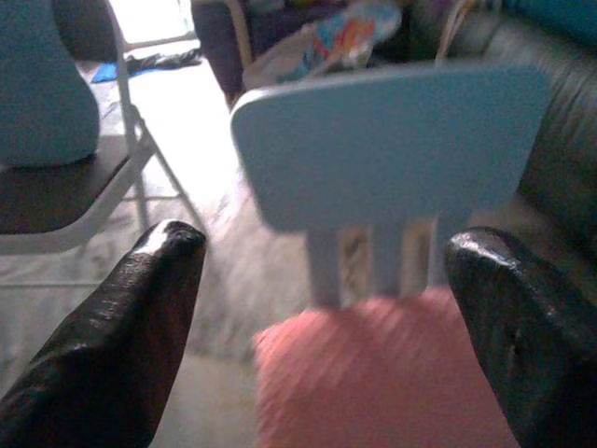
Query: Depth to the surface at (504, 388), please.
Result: 7.6 centimeters
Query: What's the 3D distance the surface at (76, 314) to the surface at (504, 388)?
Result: 8.1 centimeters
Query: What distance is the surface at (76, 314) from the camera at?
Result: 6.3 centimeters
